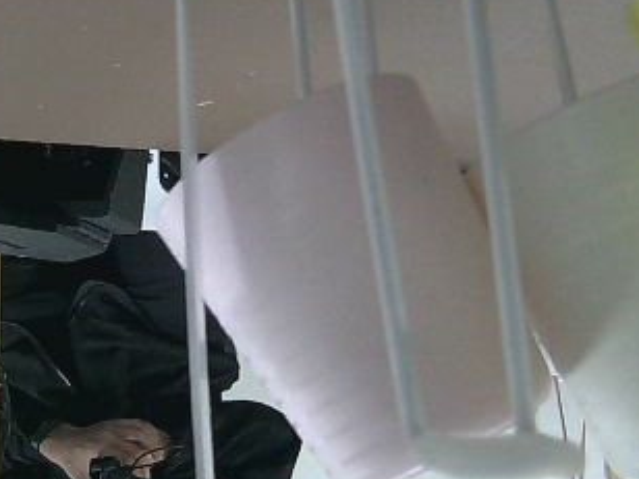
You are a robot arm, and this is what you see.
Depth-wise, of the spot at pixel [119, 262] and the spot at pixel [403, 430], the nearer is the spot at pixel [403, 430].
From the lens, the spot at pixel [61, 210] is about 53.9cm away.
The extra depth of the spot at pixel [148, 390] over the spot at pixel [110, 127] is 94.2cm.
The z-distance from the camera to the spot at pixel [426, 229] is 21.8cm.
